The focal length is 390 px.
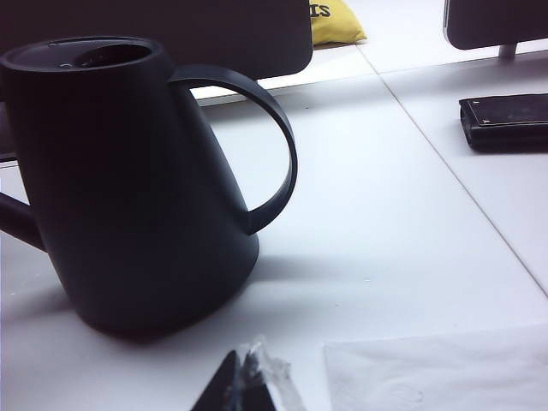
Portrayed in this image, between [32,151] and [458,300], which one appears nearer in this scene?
[32,151]

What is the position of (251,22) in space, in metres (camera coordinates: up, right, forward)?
(0.258, -0.039, 0.555)

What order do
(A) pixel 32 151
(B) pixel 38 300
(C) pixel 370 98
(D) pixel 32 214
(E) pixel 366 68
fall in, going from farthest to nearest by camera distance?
1. (E) pixel 366 68
2. (C) pixel 370 98
3. (B) pixel 38 300
4. (D) pixel 32 214
5. (A) pixel 32 151

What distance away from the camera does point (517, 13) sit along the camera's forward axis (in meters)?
0.561

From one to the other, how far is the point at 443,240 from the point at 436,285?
48mm

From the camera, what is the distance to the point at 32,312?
11.85 inches

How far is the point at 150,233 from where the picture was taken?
0.764ft

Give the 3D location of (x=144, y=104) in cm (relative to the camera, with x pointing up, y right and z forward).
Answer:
(5.2, -7.0, 20.5)

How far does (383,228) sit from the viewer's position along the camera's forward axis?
0.324 m

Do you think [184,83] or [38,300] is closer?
[184,83]

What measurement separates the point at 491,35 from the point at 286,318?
1.807 feet

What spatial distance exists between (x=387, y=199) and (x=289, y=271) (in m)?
0.122

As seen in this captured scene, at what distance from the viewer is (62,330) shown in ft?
0.928

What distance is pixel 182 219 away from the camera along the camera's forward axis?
0.239 meters

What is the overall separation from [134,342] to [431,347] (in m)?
0.192

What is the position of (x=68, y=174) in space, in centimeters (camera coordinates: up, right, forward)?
(1.6, -11.3, 21.0)

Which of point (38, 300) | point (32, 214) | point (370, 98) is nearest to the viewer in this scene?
point (32, 214)

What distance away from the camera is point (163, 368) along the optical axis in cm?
24.6

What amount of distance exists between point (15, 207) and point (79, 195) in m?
0.082

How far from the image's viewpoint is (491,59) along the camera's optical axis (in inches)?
24.04

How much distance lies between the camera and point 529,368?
8.43 inches

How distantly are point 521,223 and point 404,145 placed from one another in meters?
0.157

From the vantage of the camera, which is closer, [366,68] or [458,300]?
[458,300]
